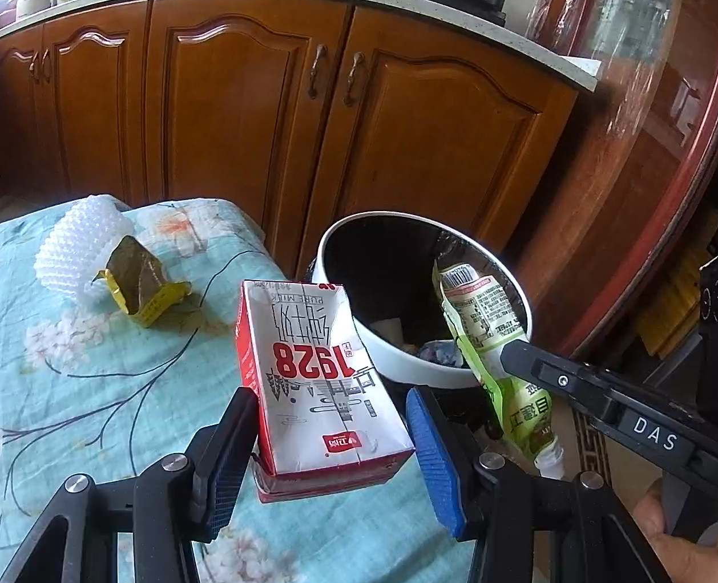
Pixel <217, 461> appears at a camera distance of 7 centimetres.
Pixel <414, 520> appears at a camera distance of 18 centimetres.
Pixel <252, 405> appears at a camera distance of 10 centimetres.
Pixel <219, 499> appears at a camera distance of 7 centimetres.
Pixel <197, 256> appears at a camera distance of 29 centimetres.
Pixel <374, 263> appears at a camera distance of 37 centimetres.
